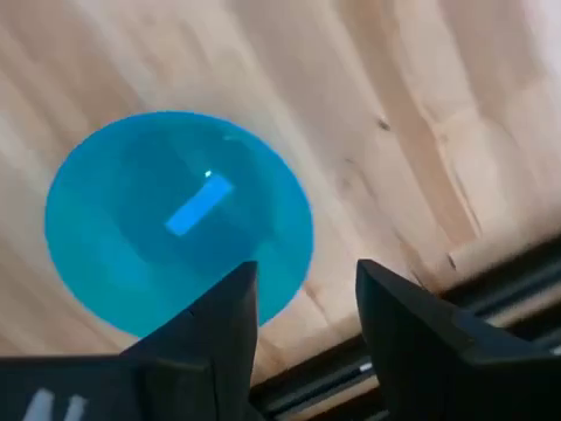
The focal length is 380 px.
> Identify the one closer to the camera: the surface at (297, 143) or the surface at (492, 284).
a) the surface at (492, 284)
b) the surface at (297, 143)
b
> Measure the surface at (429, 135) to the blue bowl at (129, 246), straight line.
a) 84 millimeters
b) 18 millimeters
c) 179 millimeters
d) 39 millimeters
c
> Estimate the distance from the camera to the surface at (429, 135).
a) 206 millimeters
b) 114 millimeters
a
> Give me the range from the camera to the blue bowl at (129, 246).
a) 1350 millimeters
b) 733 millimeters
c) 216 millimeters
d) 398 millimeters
c
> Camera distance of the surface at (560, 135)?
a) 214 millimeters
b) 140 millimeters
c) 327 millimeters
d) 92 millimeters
a
